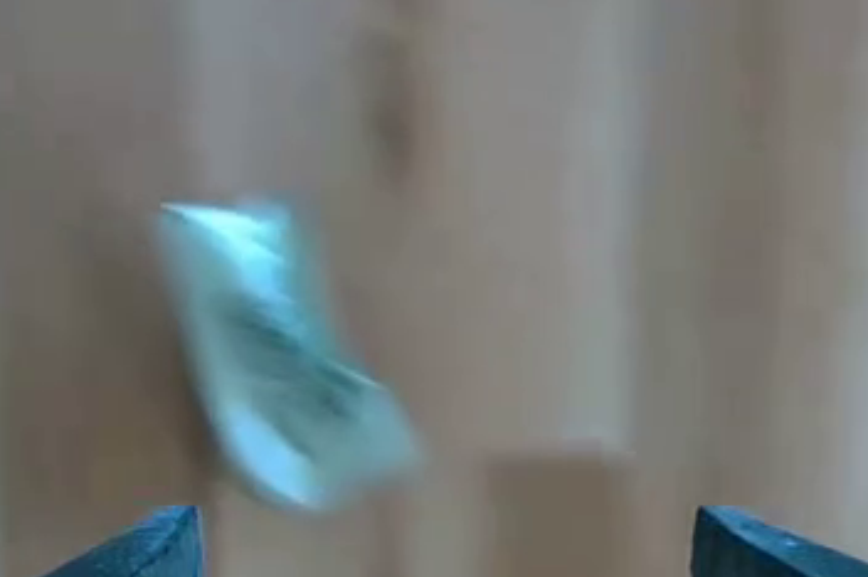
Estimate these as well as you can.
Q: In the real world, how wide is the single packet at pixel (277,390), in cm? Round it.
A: It measures about 3 cm.
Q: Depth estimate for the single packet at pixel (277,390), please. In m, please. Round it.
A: 0.16 m, roughly.
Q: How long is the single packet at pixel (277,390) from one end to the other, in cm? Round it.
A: Roughly 7 cm.
